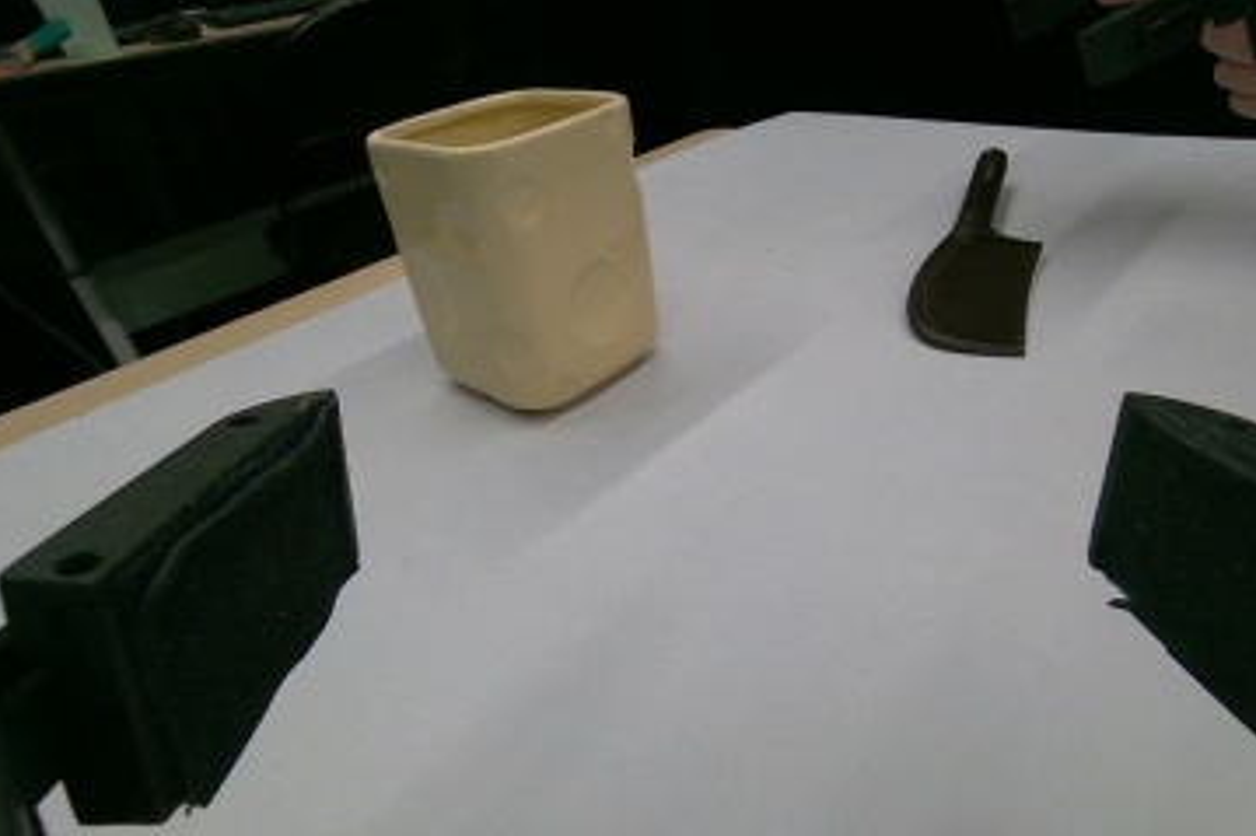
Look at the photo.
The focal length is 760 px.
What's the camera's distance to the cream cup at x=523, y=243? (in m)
The depth is 0.272 m.

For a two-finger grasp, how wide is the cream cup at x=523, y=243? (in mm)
That'd be about 99 mm.

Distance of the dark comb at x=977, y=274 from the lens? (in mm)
Around 362 mm.

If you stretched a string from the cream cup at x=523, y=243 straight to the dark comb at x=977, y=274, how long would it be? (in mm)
Straight line: 219 mm.

